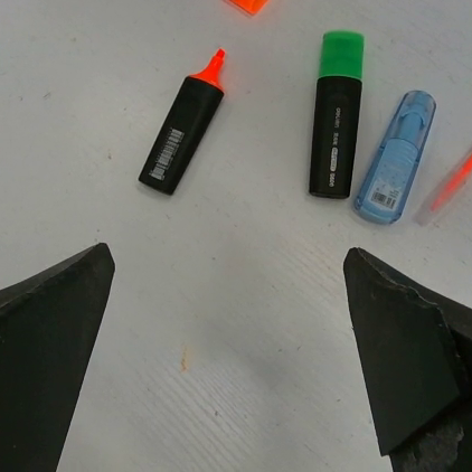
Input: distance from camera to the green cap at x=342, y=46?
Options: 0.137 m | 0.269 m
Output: 0.269 m
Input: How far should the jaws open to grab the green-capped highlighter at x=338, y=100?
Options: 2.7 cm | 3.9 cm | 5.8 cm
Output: 2.7 cm
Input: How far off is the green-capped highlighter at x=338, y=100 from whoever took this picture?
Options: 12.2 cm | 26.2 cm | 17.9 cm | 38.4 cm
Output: 26.2 cm
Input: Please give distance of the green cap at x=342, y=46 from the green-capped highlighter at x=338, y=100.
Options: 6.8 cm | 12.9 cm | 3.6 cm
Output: 3.6 cm
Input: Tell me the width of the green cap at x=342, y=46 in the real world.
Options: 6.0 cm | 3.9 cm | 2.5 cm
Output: 2.5 cm
